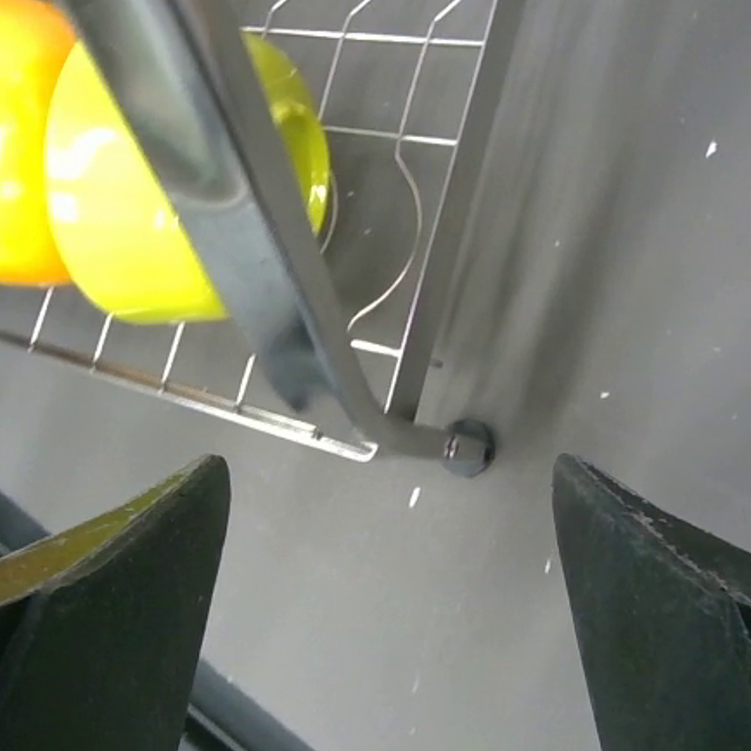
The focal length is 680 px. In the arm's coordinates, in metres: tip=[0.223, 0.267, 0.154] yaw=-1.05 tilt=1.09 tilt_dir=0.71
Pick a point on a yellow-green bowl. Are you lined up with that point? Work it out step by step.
Yellow-green bowl: pixel (113, 199)
Spot straight below the gripper: (506, 487)
Error right in the picture ≈ -0.089 m
Error up in the picture ≈ 0.080 m
Picture right, in the arm's axes = (cos(yaw), sin(yaw)) = (cos(-1.05), sin(-1.05)) = (0.498, -0.867)
Picture up, in the arm's axes = (-sin(yaw), cos(yaw)) = (0.867, 0.498)
Move = error right × picture right + error up × picture up = -0.089 × (0.498, -0.867) + 0.080 × (0.867, 0.498) = (0.025, 0.117) m
Target = tip + move = (0.223, 0.267) + (0.025, 0.117) = (0.248, 0.384) m
Distance to move = √(0.025² + 0.117²) = 0.120 m
Lined up (within 0.02 m)? 0.120 ≥ 0.02, so no
